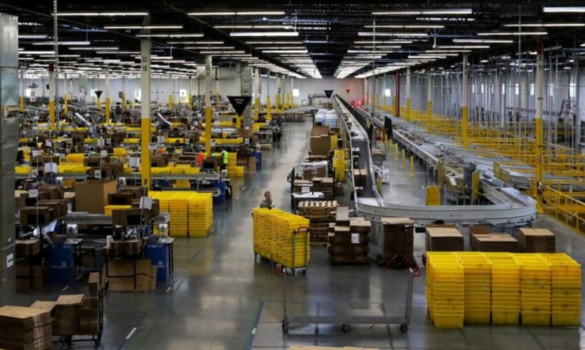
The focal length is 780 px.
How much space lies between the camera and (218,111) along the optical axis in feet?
206

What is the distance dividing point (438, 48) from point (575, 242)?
15.3 m

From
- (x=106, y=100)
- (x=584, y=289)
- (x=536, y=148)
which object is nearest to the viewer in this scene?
(x=584, y=289)

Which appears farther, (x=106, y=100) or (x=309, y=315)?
(x=106, y=100)

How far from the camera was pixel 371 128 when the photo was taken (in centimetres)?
2530

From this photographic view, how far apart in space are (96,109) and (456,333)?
48430 mm

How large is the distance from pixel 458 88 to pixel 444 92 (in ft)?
13.4

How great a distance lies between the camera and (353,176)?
22020 mm

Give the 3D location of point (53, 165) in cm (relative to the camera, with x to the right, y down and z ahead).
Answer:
(-614, -24, 2015)

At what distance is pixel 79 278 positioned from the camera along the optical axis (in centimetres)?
1487

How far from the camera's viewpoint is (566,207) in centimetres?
2042

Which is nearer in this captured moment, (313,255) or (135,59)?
(313,255)

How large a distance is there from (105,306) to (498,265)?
6416mm

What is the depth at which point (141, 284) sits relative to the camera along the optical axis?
14.1 m

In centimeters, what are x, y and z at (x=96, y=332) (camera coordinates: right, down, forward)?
(-275, 221, 1105)

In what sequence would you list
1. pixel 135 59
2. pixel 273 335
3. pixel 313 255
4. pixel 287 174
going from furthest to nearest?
pixel 135 59 > pixel 287 174 > pixel 313 255 > pixel 273 335

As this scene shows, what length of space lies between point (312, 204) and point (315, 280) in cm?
377

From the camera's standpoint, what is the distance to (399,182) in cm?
2849

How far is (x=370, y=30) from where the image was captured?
25.3 metres

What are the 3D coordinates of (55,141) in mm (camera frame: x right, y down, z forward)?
(-10206, -1440, 33762)

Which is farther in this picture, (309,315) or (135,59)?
(135,59)

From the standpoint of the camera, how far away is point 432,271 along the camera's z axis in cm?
1195

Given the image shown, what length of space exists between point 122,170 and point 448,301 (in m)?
16.1
